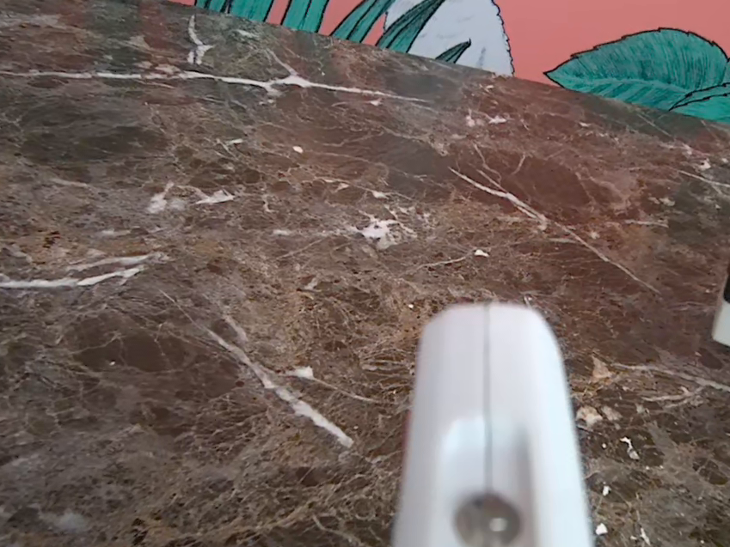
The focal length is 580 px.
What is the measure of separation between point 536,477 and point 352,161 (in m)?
0.350

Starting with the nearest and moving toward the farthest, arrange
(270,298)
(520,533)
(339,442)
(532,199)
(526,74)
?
(520,533) → (339,442) → (270,298) → (532,199) → (526,74)

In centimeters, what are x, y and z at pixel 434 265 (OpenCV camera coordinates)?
(4.4, -0.4, 34.7)

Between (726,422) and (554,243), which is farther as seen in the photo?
(554,243)

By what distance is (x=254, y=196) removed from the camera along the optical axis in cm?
36.4

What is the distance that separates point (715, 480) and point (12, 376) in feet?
1.047

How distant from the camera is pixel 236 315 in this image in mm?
298

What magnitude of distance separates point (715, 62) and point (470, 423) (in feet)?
2.298

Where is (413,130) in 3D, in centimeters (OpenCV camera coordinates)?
(4.1, -10.1, 45.4)

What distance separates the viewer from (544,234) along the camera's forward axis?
39.1 centimetres

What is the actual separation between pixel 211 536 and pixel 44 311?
12.4cm

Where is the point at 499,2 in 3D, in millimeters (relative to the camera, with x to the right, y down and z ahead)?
(133, -242, 563)

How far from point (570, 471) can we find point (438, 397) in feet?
0.070

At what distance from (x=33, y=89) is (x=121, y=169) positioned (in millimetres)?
84

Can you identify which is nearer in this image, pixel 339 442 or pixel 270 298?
pixel 339 442

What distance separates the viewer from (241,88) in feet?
1.461

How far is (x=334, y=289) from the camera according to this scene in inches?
12.59

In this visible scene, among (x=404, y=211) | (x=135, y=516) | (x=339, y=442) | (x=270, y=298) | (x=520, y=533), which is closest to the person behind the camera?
(x=520, y=533)

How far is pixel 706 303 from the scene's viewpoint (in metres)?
0.368

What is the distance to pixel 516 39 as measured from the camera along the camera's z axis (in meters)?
0.587

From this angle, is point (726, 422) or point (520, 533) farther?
point (726, 422)

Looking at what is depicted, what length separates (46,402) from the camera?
0.830 ft

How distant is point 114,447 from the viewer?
0.796ft
